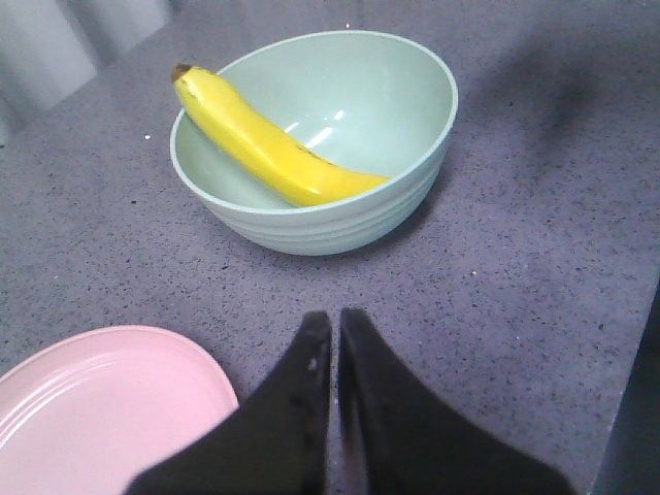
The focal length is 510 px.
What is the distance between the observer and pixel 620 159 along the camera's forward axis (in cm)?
39.6

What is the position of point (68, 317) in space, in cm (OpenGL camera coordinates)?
(-19.2, -6.6, -37.6)

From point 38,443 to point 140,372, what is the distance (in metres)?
0.07

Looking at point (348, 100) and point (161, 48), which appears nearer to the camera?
point (348, 100)

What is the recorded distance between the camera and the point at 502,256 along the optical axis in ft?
1.16

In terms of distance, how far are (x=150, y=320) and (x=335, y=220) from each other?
166 millimetres

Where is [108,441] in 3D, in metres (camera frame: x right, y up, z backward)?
(-0.131, -0.127, -0.303)

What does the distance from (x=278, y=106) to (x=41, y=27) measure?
0.35 meters

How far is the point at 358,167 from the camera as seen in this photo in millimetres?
425

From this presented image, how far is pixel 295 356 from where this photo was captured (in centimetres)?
8.9

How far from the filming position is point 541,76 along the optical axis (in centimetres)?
48.4

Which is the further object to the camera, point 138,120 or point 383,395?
point 138,120

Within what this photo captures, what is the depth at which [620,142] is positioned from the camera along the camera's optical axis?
0.41 meters

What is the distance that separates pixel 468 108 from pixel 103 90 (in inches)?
16.33

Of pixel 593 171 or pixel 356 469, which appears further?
pixel 593 171

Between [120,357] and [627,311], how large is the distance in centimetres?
32.0

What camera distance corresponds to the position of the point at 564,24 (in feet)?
1.77

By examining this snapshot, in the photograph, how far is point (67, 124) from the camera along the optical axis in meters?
0.56

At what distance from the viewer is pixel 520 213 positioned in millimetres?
376

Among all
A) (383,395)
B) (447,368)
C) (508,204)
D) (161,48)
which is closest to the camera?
(383,395)

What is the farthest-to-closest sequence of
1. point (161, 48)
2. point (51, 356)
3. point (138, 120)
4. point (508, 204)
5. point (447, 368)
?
point (161, 48), point (138, 120), point (508, 204), point (51, 356), point (447, 368)

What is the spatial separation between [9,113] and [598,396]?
2.100 feet

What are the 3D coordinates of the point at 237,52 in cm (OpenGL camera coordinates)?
(-11.2, 21.1, -61.6)
